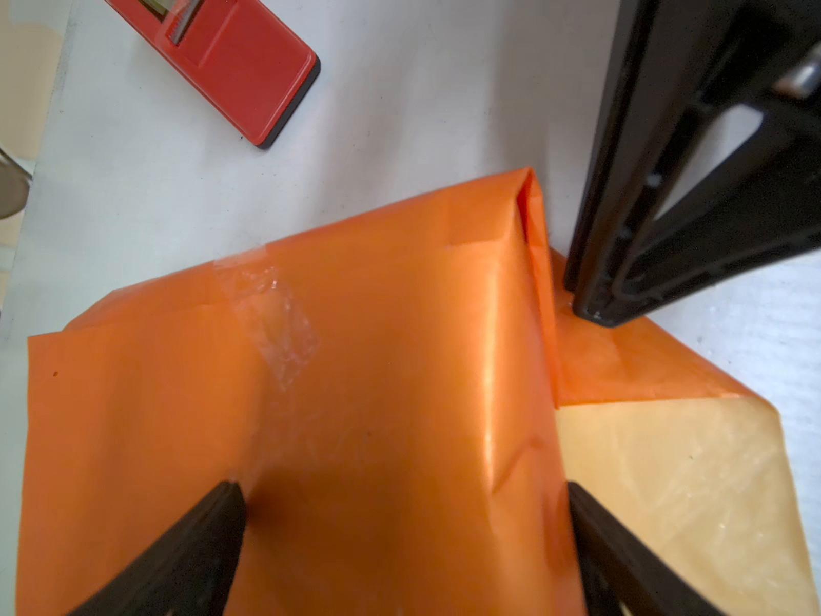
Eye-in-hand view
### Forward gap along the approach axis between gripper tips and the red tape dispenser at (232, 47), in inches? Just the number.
5.8

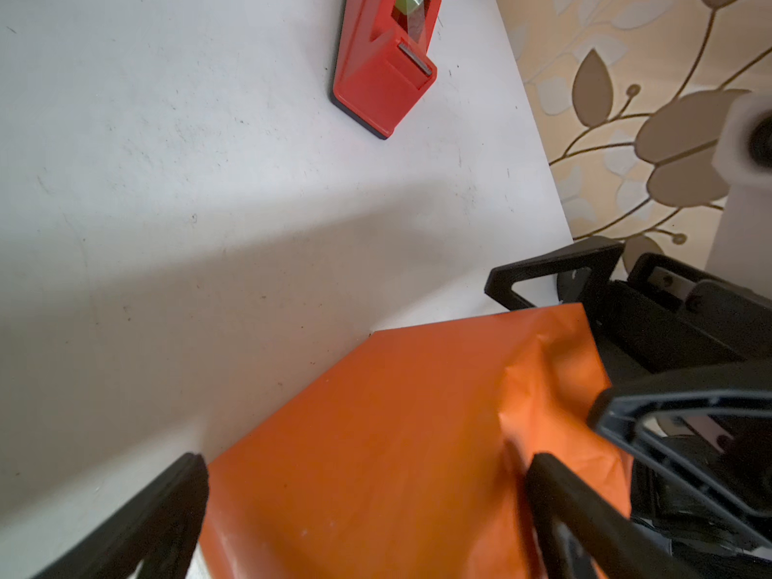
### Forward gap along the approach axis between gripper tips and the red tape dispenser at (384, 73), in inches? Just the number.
8.2

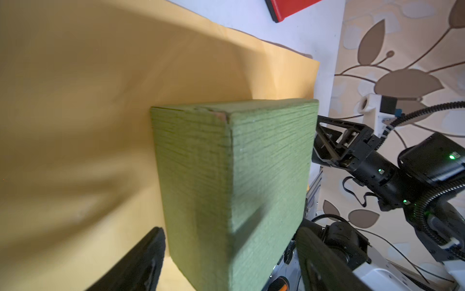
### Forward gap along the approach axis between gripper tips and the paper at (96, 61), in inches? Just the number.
1.4

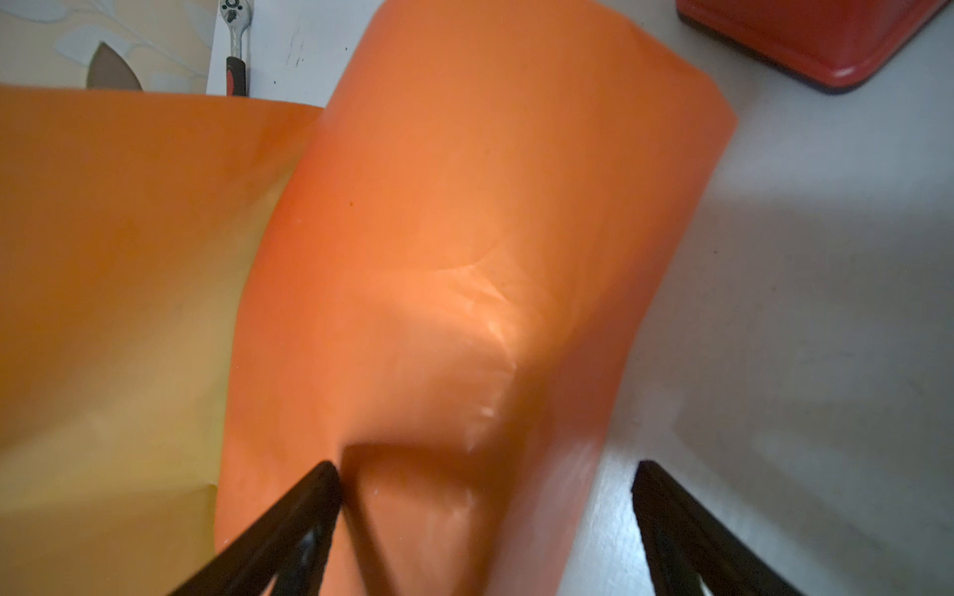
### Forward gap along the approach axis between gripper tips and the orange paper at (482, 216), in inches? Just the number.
0.2

